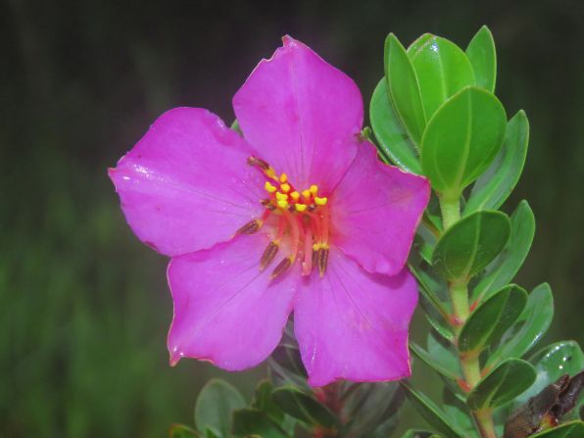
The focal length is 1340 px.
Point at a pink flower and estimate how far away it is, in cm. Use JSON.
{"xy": [280, 224], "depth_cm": 25.5}
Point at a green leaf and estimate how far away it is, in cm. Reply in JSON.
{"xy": [404, 88], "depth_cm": 22.2}
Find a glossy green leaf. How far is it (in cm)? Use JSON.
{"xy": [462, 140], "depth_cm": 21.9}
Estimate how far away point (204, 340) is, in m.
0.23
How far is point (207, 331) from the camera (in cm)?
23.1
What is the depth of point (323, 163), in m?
0.24
